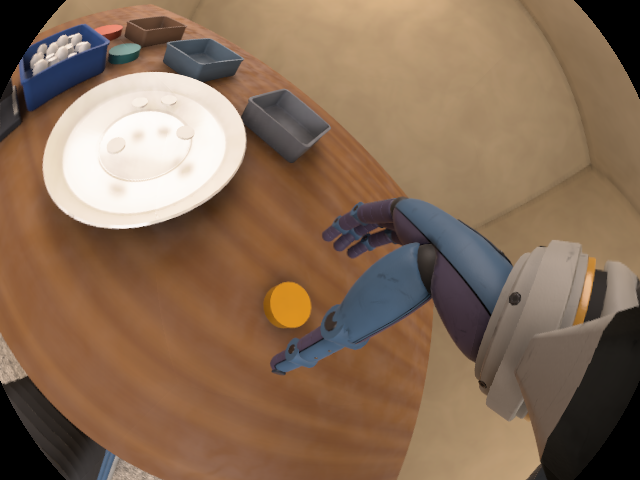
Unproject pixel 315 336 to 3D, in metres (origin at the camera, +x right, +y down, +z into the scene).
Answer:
(-0.003, 0.055, 0.111)

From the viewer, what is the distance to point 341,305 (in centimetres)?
10.2

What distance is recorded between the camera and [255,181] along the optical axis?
26.2 cm

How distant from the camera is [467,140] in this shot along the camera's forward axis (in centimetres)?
129.0

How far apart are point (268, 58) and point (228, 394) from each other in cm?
214.1

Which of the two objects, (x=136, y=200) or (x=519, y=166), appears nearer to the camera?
(x=136, y=200)

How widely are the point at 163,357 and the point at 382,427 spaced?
0.308 meters

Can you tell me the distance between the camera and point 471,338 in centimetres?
5.2

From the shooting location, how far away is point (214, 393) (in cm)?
13.7

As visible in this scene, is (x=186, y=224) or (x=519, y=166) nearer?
(x=186, y=224)

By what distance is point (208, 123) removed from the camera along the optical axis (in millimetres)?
230

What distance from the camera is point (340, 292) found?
27.8 centimetres

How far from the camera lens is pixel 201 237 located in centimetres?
19.1

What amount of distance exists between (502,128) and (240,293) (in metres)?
2.012

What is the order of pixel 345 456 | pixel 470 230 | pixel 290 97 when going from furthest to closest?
pixel 290 97, pixel 345 456, pixel 470 230

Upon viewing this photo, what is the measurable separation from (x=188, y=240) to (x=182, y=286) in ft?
0.153

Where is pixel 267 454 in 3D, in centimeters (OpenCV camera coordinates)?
(-5.3, 21.8, 12.9)

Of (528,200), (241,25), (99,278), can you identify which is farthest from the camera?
(528,200)

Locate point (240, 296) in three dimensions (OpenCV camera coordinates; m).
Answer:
(-0.079, 0.056, 0.195)

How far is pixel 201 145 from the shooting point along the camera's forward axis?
0.215 meters

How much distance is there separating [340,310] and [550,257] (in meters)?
0.092

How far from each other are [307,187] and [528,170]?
2126 mm

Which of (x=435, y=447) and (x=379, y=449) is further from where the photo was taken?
(x=435, y=447)
